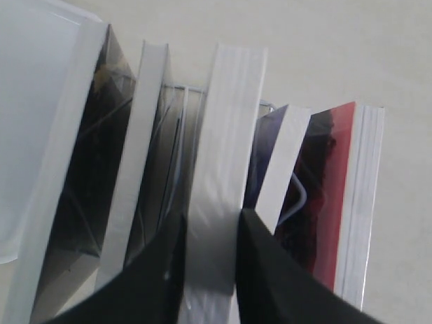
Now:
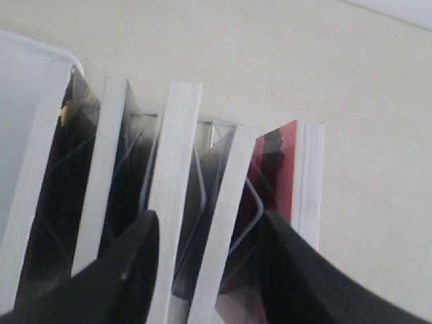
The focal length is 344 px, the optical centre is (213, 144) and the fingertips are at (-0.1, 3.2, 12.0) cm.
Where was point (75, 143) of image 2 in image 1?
[105, 111]
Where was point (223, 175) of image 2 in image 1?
[269, 160]
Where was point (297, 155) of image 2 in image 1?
[353, 142]
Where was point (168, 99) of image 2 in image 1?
[215, 66]
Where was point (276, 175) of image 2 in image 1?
[323, 162]
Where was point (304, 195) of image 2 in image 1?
[358, 187]
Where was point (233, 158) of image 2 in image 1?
[281, 141]
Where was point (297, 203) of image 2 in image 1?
[350, 195]
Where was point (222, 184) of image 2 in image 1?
[267, 170]
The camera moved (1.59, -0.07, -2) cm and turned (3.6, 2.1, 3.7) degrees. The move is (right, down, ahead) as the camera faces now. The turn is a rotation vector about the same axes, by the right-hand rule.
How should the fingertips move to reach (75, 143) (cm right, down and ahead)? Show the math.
Same point in image 1: (105, 111)
Lens distortion: small
With the camera's turn undone = (105, 111) rotated by (-3.6, -2.1, -3.7) degrees = (90, 140)
Shift in x = 90 - 75 = 15 px
Pixels from centre = 90 - 213 = -123 px
Depth = (focal length * move right - pixels from centre * move ahead) / shift = (344 * 1.59 - (-123) * (-2)) / 15 = (546.96 - 246) / 15 = 300.96 / 15 = 20.1 cm
Right of the camera = (x - centre x) * depth / focal length = (75 - 213) * 20.1 / 344 = -8.1 cm
Down from the camera = (y - centre y) * depth / focal length = (143 - 144) * 20.1 / 344 = -0.1 cm
From the fingertips = (right, down, depth) - fingertips = (-8.1, -0.1, 20.1) - (-0.1, 3.2, 12.0) = (-8.0, -3.3, 8.1) cm
Would the fingertips close on that exact spot? no
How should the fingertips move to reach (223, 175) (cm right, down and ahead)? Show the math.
Same point in image 1: (269, 160)
Lens distortion: small
With the camera's turn undone = (269, 160) rotated by (-3.6, -2.1, -3.7) degrees = (258, 178)
Shift in x = 258 - 223 = 35 px
Pixels from centre = 258 - 213 = 45 px
Depth = (focal length * move right - pixels from centre * move ahead) / shift = (344 * 1.59 - 45 * (-2)) / 35 = (546.96 - (-90)) / 35 = 636.96 / 35 = 18.2 cm
Right of the camera = (x - centre x) * depth / focal length = (223 - 213) * 18.2 / 344 = 0.5 cm
Down from the camera = (y - centre y) * depth / focal length = (175 - 144) * 18.2 / 344 = 1.6 cm
From the fingertips = (right, down, depth) - fingertips = (0.5, 1.6, 18.2) - (-0.1, 3.2, 12.0) = (0.6, -1.6, 6.2) cm
Would the fingertips close on that exact spot? no
